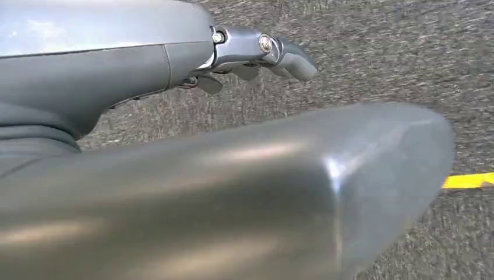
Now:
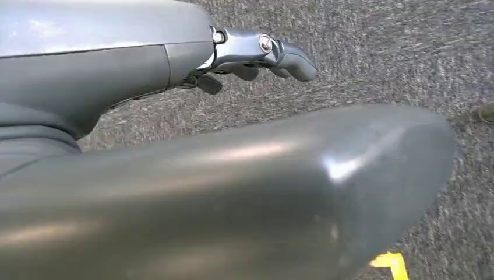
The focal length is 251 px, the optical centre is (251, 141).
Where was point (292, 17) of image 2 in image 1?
out of view
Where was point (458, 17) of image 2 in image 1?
out of view
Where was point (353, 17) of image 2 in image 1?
out of view
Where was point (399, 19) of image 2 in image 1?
out of view
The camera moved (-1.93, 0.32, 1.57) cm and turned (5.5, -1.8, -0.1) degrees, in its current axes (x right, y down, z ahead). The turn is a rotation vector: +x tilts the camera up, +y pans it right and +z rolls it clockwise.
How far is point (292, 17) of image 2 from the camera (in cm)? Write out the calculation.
Same point in image 1: out of view, so can't triangulate
Depth by eye ~ 43.5 cm
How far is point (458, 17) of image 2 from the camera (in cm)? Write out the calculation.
Same point in image 1: out of view, so can't triangulate
Depth by eye ~ 36.9 cm
